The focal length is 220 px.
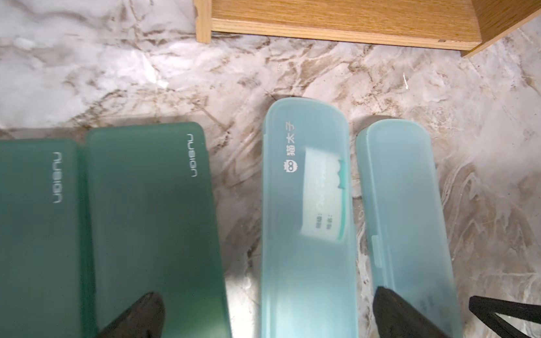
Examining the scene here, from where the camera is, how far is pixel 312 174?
171 mm

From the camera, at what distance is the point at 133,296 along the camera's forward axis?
4.72 inches

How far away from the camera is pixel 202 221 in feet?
0.45

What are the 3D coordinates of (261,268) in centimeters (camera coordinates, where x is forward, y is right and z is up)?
(15.6, -0.7, -6.8)

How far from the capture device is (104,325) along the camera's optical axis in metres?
0.11

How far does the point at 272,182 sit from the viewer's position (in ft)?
0.53

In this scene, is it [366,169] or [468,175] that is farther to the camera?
[468,175]

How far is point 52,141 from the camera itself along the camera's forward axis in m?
0.12

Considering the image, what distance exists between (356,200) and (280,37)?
156 millimetres

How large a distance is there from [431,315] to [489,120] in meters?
0.23

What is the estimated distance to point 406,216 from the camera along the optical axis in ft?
0.63

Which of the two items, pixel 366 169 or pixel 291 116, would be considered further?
pixel 366 169

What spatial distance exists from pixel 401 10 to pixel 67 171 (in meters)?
0.30

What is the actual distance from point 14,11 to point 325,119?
22.9 cm

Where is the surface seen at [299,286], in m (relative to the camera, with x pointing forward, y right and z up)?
(0.154, 0.021, -0.079)

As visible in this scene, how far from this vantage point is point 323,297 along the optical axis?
158 mm

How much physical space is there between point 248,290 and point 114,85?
0.564 feet

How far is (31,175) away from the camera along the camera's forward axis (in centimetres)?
11.7

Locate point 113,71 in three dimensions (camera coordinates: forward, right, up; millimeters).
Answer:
(162, -115, 66)

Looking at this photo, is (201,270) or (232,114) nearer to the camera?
(201,270)

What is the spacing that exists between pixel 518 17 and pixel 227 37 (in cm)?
28.4

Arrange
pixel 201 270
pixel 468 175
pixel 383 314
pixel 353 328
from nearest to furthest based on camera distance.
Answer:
pixel 383 314 → pixel 201 270 → pixel 353 328 → pixel 468 175

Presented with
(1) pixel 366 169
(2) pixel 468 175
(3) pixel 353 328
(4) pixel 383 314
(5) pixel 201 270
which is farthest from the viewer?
(2) pixel 468 175
